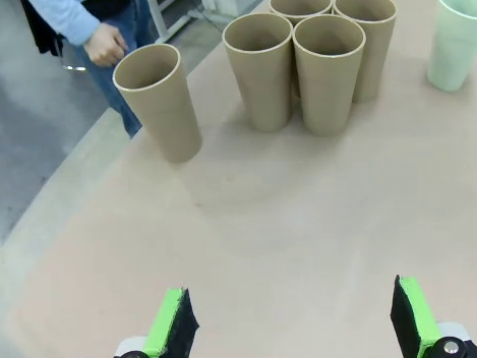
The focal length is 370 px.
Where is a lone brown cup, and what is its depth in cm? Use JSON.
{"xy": [161, 101], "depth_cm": 42.6}
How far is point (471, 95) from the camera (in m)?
0.55
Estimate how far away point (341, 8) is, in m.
0.48
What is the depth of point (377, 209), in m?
0.46
